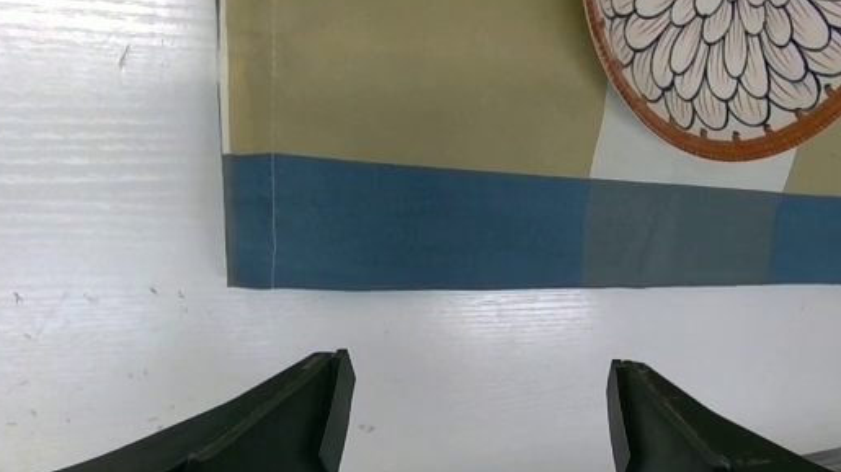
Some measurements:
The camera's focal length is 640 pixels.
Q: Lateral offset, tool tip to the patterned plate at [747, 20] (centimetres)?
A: 13.3 centimetres right, roughly.
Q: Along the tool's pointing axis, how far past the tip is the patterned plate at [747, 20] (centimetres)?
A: Roughly 24.4 centimetres.
